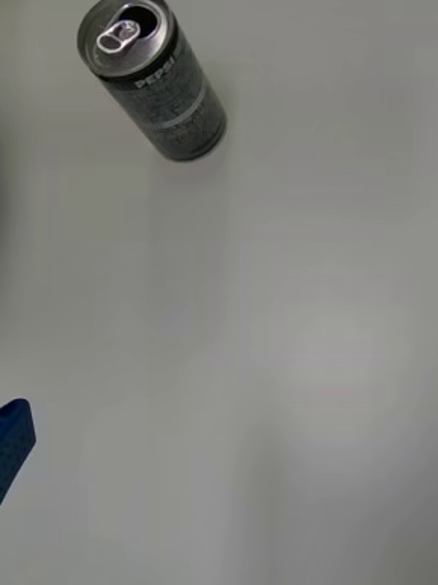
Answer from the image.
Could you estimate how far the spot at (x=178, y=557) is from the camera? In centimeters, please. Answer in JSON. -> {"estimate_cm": 33.4}
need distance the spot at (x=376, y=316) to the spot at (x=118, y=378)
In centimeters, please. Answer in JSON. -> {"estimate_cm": 15.7}
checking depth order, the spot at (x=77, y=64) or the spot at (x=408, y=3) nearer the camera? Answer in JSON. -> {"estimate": "spot at (x=408, y=3)"}
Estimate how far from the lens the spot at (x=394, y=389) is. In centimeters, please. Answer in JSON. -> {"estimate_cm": 32.1}
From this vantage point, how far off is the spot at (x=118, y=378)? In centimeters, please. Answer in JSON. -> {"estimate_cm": 36.6}
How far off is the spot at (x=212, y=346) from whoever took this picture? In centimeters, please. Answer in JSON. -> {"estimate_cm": 35.4}
